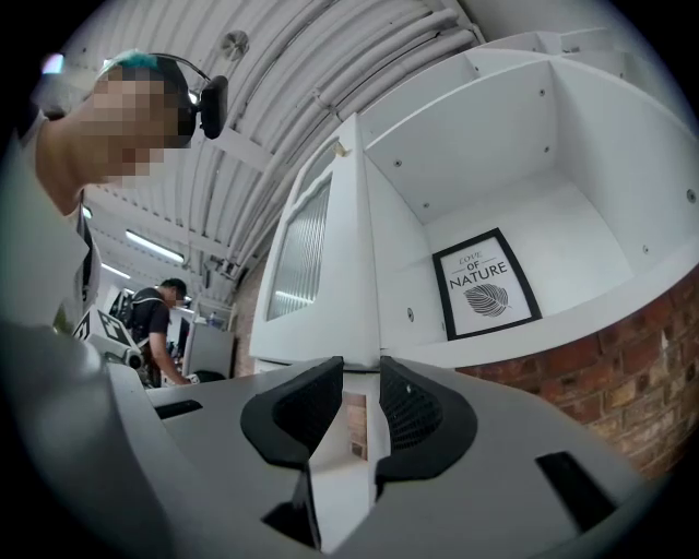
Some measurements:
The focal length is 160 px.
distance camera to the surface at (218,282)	2.812 m
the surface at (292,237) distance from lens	0.326 m
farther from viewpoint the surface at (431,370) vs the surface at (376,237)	the surface at (376,237)
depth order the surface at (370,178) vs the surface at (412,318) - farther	the surface at (370,178)
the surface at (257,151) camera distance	1.152 m
